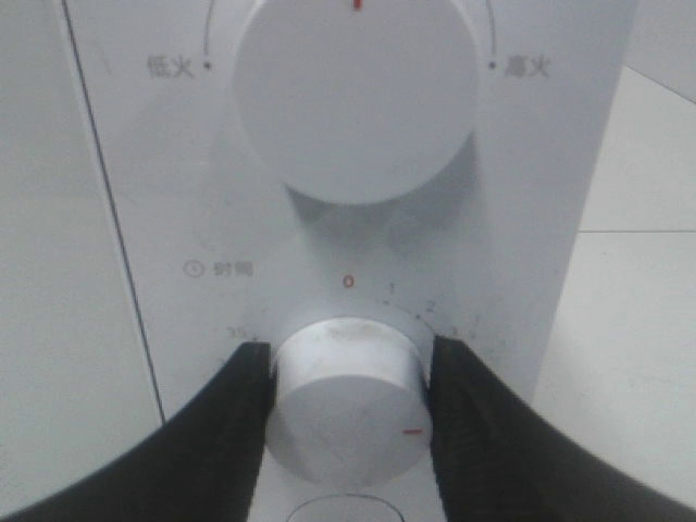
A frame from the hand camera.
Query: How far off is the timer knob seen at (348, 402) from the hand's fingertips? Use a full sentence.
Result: The timer knob seen at (348, 402) is located 1.0 cm from the end effector's fingertips.
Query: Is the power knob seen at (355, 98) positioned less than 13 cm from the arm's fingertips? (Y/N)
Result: Y
